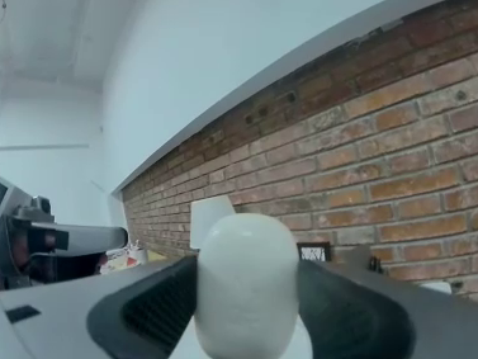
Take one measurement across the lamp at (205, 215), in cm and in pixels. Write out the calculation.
Real span: about 18.3 cm
Edges: (190, 232), (225, 195)
Span in pixels = sqrt((225 - 190)^2 + (232 - 195)^2) = 51 px
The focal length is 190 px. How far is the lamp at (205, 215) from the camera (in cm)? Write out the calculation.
Distance from the camera = focal length * real span / span in pixels = 190 * 18.3 / 51 = 68.2 cm
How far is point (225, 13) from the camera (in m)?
0.577
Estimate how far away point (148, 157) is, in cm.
104.3
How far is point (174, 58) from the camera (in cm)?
79.7
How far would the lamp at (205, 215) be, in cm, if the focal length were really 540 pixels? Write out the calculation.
Distance from the camera = focal length * real span / span in pixels = 540 * 18.3 / 51 = 193.8 cm
